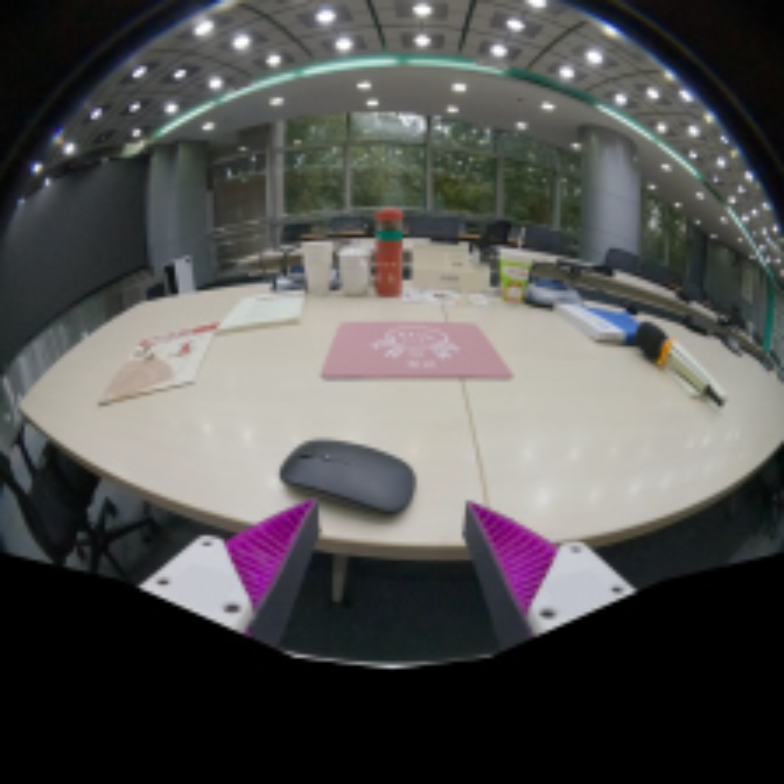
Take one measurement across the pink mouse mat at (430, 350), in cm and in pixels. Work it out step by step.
Physical size ≈ 26.0 cm
Edge pixels: (330, 350), (495, 350)
Apparent size = 495 - 330 = 165 px
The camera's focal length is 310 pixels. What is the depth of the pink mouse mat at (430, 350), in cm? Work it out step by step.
Depth = focal length × physical size / apparent size = 310 × 26.0 / 165 = 48.8 cm
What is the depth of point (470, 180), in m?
4.300
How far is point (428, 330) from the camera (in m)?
0.537
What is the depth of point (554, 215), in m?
4.491
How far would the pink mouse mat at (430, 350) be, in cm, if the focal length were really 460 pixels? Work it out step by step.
Depth = focal length × physical size / apparent size = 460 × 26.0 / 165 = 72.5 cm
